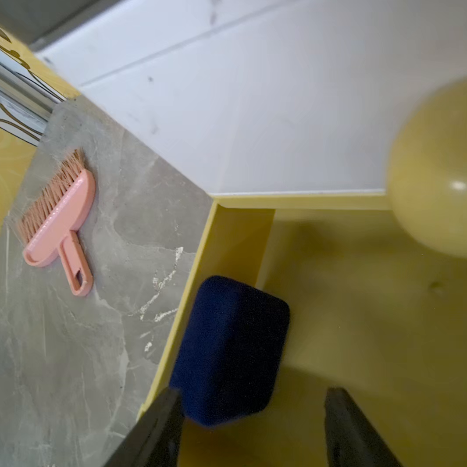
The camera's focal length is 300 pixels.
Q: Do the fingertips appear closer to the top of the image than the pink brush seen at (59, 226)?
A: no
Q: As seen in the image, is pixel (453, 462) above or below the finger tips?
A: below
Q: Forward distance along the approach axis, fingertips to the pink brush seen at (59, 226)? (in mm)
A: 246
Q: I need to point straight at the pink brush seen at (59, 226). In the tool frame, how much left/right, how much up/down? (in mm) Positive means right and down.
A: [-220, 57]
